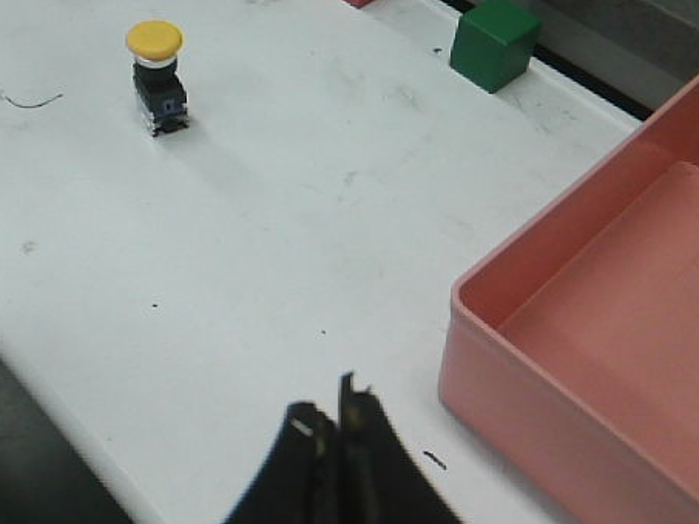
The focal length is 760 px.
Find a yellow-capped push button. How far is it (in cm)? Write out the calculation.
Location: (151, 40)
Edges: (127, 40), (181, 40)
Apparent size = 181 - 127 = 54 px
Real size: about 3.6 cm
Depth = focal length * real size / apparent size = 760 * 3.6 / 54 = 50.7 cm
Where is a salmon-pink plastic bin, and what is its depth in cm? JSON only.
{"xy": [631, 344], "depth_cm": 47.8}
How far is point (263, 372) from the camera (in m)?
0.46
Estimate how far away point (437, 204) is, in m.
0.55
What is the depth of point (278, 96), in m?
0.61
